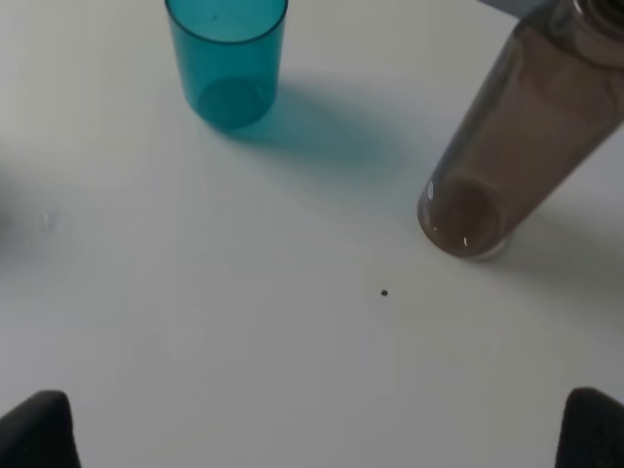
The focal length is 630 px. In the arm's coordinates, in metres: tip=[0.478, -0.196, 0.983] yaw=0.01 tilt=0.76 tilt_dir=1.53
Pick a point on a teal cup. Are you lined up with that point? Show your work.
Teal cup: pixel (228, 57)
Where the gripper would land if it went straight down: (263, 459)
Error right in the picture ≈ -0.026 m
Error up in the picture ≈ 0.223 m
Picture right, in the arm's axes = (cos(yaw), sin(yaw)) = (cos(0.01), sin(0.01)) = (1.000, 0.010)
Picture up, in the arm's axes = (-sin(yaw), cos(yaw)) = (-0.010, 1.000)
Move = error right × picture right + error up × picture up = -0.026 × (1.000, 0.010) + 0.223 × (-0.010, 1.000) = (-0.028, 0.223) m
New position = tip + move = (0.478, -0.196) + (-0.028, 0.223) = (0.450, 0.027) m
Length of the move = √((-0.028)² + 0.223²) = 0.225 m
Lined up (within 0.02 m)? 0.225 ≥ 0.02, so no
